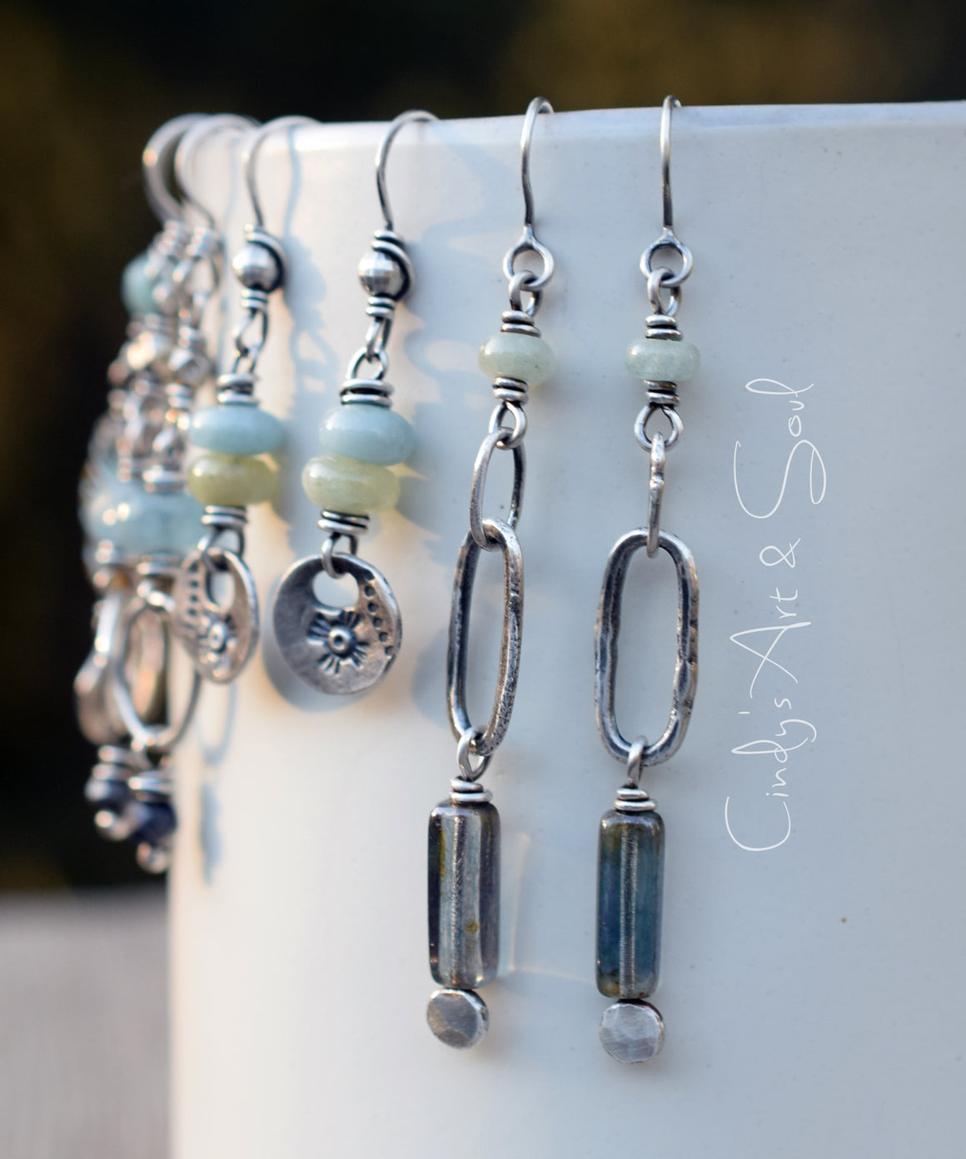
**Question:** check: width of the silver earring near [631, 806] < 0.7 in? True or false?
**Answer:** True

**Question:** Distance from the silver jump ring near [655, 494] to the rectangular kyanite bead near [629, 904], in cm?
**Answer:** 3.2 cm

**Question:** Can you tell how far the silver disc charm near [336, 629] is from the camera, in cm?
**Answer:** 14.9 cm

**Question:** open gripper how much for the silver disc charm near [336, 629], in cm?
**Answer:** 1.2 cm

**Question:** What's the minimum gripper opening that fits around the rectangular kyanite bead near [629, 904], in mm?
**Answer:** 5 mm

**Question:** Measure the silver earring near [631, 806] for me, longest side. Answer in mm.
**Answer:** 75 mm

